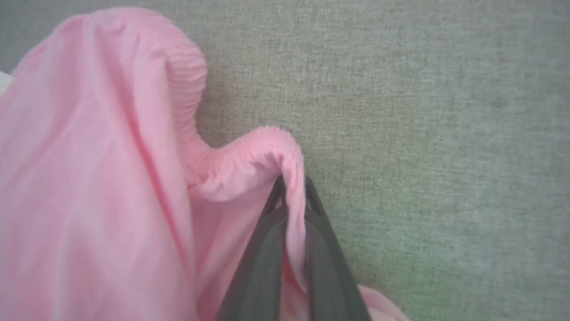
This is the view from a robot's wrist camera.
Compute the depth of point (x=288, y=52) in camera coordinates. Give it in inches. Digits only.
4.3
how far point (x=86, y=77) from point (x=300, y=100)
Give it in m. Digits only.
0.119
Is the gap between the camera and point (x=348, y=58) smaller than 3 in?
No
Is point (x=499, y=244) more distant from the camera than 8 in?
No
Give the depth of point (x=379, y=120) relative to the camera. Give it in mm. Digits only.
97
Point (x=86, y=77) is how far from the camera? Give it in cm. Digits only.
11.6
